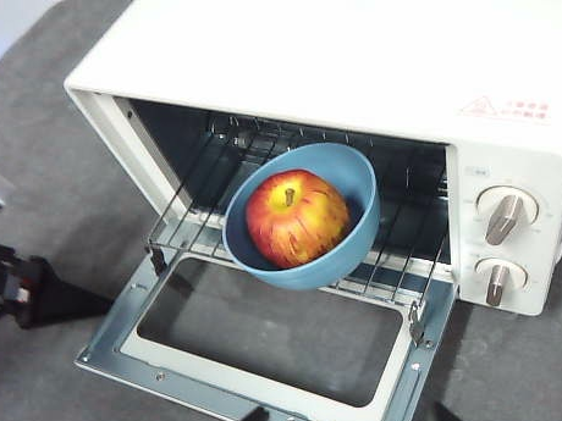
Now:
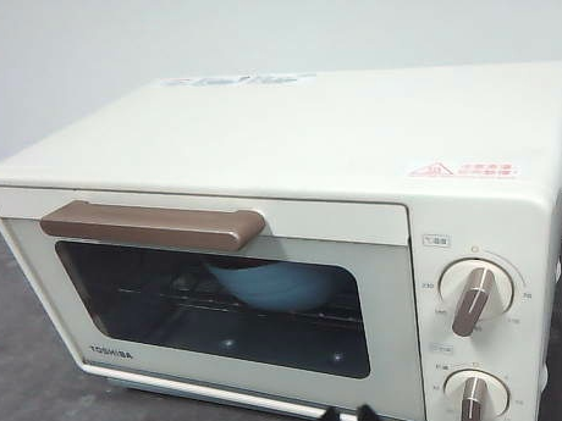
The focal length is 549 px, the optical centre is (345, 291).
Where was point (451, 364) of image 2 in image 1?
[482, 253]
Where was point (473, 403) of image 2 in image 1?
[497, 286]
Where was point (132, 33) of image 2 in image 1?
out of view
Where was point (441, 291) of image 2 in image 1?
[478, 206]
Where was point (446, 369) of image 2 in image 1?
[478, 256]
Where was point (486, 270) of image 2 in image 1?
[517, 197]
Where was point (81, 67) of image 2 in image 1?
out of view
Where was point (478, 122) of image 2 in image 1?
[524, 35]
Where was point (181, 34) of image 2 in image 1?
out of view
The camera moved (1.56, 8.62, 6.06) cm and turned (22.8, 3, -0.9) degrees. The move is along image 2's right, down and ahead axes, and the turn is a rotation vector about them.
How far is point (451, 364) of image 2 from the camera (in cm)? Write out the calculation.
Same point in image 1: (482, 253)
Lens distortion: small
Without the rotation = (482, 253) rotated by (-22.8, -3, 0.9) degrees = (457, 480)
Disparity in y = 480 - 364 = 116 px
Pixels from centre = 480 - 291 = 189 px
Depth = (focal length * move down - pixels from centre * move ahead) / disparity = (549 * 8.62 - 189 * 6.06) / 116 = (4732.38 - 1145.34) / 116 = 3587.04 / 116 = 30.9 cm
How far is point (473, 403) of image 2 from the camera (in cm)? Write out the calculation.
Same point in image 1: (497, 286)
Lens distortion: small
Without the rotation = (497, 286) rotated by (-22.8, -3, 0.9) degrees = (475, 517)
Disparity in y = 517 - 403 = 114 px
Pixels from centre = 517 - 291 = 226 px
Depth = (focal length * move down - pixels from centre * move ahead) / disparity = (549 * 8.62 - 226 * 6.06) / 114 = (4732.38 - 1369.56) / 114 = 3362.82 / 114 = 29.5 cm
